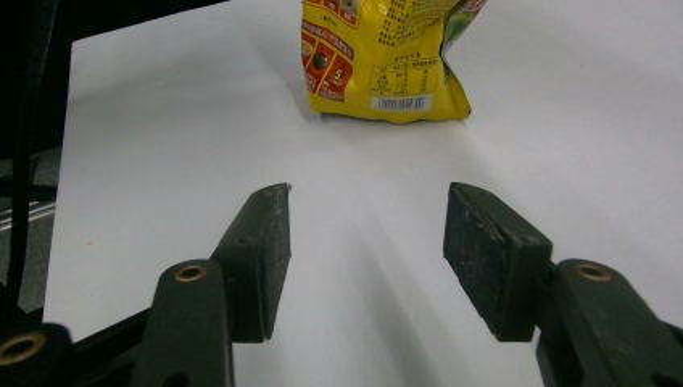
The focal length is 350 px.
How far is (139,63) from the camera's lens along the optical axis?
300 millimetres

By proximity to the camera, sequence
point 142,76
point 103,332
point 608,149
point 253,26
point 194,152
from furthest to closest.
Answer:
point 253,26, point 142,76, point 194,152, point 608,149, point 103,332

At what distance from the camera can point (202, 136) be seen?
0.231 metres

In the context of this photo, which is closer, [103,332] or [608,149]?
[103,332]

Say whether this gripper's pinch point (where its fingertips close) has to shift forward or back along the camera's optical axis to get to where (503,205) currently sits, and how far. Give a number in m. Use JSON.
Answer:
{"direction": "back", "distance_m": 0.026}

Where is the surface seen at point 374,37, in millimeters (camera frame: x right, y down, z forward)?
(17, -75, 168)

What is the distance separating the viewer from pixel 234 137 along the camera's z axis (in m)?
0.227

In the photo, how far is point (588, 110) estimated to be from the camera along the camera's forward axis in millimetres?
208

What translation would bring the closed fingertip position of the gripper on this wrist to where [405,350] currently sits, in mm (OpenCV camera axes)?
(16, 52, 22)

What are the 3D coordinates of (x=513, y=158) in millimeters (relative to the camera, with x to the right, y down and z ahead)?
(95, -20, 191)

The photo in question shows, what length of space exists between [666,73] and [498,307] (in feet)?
0.818

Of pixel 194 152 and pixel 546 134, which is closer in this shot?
pixel 546 134

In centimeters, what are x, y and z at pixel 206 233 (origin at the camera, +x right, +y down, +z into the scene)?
(-6.9, 2.0, 18.0)

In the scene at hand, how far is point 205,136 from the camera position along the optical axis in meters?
0.231

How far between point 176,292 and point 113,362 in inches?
0.67

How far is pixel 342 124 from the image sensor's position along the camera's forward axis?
0.737 ft

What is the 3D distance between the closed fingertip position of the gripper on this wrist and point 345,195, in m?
0.075

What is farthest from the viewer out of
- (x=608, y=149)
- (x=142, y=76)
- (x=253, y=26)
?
(x=253, y=26)

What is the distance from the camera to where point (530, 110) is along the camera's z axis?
0.701 ft

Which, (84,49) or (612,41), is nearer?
(612,41)

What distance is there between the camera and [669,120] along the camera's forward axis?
0.646 feet

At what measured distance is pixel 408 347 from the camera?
0.443 feet

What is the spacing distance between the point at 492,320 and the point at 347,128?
0.531 feet

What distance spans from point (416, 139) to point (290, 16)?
20.1 cm

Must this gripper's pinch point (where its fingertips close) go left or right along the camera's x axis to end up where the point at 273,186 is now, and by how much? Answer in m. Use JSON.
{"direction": "left", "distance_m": 0.029}

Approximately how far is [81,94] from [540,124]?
13.28 inches

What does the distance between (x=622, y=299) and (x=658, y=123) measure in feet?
0.645
